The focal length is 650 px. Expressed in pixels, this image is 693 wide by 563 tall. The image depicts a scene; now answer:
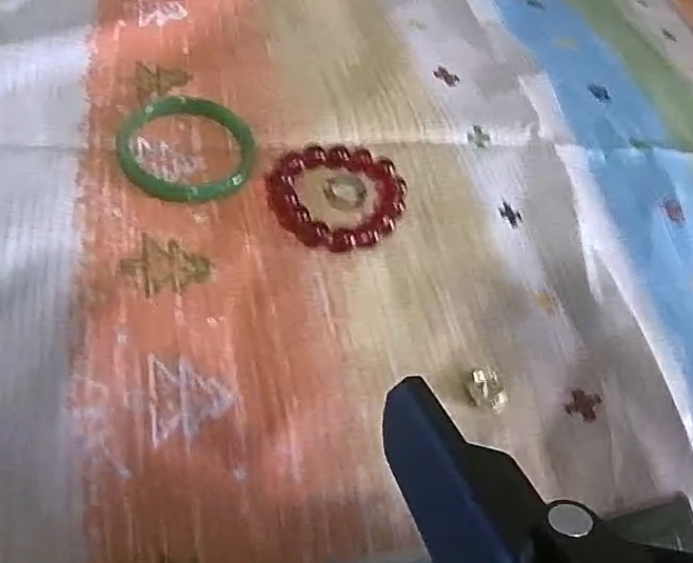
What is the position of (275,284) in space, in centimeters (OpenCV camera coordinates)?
(-3.2, 0.1, 29.5)

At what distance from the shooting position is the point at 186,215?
30.5 cm

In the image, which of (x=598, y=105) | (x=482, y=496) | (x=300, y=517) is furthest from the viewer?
(x=598, y=105)

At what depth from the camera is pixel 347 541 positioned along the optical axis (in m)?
0.238

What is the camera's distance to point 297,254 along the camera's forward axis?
0.309 m

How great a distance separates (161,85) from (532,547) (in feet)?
1.108

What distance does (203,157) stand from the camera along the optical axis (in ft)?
1.082

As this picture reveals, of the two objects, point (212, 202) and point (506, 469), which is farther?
point (212, 202)

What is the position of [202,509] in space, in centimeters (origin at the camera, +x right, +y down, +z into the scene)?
(-5.0, 8.6, 22.7)

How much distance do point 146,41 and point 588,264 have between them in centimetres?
29.9

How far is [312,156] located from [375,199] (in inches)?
1.64

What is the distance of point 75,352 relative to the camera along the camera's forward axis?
0.803 ft

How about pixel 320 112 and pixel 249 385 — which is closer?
pixel 249 385

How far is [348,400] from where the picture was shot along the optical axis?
0.883 feet

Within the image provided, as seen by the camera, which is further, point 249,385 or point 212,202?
point 212,202

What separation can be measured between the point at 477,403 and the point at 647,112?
0.322 meters

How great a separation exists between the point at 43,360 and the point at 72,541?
0.076 m

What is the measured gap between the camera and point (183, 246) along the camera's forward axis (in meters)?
0.294

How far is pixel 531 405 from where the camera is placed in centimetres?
29.5

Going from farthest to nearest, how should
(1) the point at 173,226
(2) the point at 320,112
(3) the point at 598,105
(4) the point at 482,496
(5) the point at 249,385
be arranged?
(3) the point at 598,105
(2) the point at 320,112
(1) the point at 173,226
(5) the point at 249,385
(4) the point at 482,496

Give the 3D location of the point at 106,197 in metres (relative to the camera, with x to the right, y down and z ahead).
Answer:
(-0.116, -0.041, 0.297)

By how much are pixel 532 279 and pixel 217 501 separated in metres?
0.198

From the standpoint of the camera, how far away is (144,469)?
22.7cm
